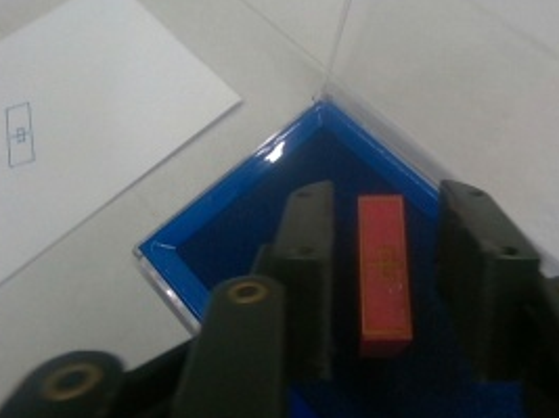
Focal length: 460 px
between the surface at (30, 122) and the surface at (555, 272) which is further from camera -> The surface at (30, 122).
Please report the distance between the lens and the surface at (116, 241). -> 17.3 cm.
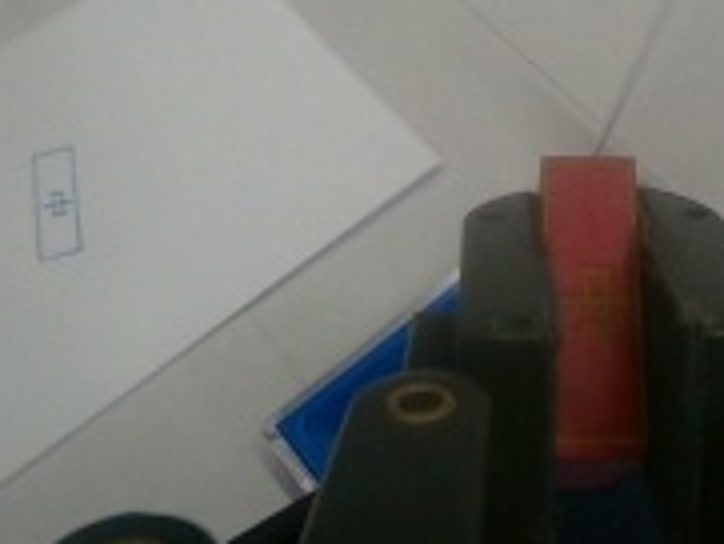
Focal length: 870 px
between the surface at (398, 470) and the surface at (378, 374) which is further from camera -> The surface at (378, 374).
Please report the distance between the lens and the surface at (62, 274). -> 20.9 cm.
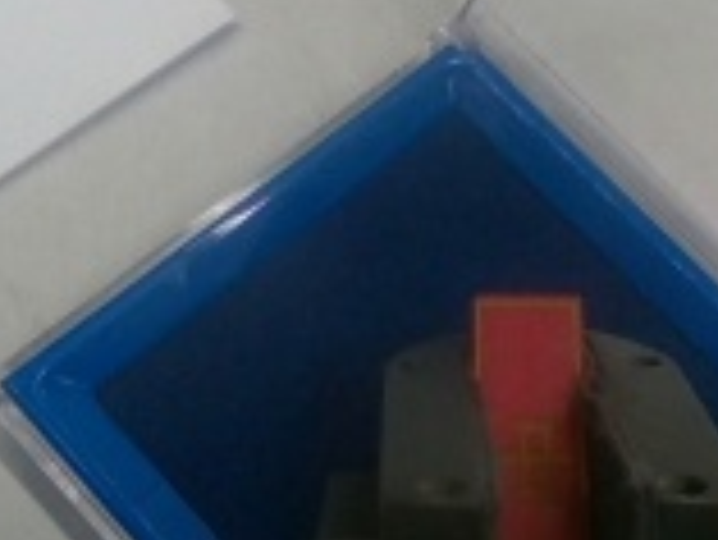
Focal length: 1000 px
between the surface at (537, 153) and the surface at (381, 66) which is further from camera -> The surface at (381, 66).
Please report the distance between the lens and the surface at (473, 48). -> 15.0 cm.
